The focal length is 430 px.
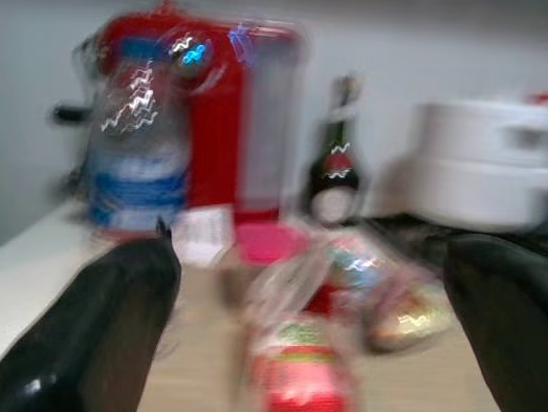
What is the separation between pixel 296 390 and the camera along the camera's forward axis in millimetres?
239

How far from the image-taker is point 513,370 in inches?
2.94

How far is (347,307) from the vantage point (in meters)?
0.36

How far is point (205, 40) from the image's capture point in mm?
478

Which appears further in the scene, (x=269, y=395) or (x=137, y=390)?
(x=269, y=395)

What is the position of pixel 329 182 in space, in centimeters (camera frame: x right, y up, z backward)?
(8.5, 3.5, -66.0)

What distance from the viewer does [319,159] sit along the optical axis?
679 mm

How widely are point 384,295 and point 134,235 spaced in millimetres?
208

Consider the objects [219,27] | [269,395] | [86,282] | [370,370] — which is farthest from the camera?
[219,27]

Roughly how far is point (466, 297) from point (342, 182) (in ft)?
1.89

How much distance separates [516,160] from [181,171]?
46.5 cm

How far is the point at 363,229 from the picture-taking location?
0.69 metres

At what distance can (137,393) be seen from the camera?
0.08m

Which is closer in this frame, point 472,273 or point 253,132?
point 472,273

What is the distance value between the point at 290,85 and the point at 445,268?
0.49 m

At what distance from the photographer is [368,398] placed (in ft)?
0.93

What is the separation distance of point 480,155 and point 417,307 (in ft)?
0.98

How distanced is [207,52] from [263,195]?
0.18 meters

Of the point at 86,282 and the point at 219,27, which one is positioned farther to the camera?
the point at 219,27

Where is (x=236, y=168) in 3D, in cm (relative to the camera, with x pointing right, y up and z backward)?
(-4.7, 4.6, -52.4)

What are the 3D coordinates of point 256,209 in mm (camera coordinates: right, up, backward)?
(-23, -4, -545)

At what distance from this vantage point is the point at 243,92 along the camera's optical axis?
0.51 m

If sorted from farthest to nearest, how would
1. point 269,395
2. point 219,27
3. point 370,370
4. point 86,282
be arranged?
point 219,27, point 370,370, point 269,395, point 86,282
